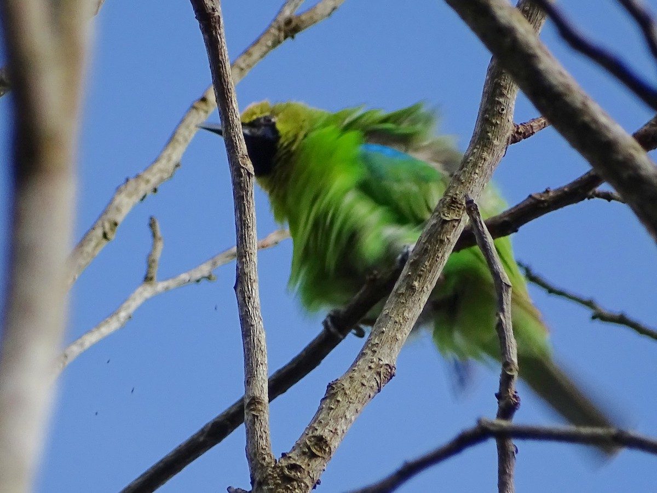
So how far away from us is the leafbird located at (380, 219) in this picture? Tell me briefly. 44.7 centimetres.
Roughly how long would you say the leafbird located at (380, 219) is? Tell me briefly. 17.0 centimetres.
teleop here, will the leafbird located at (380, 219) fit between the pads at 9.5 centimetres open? yes
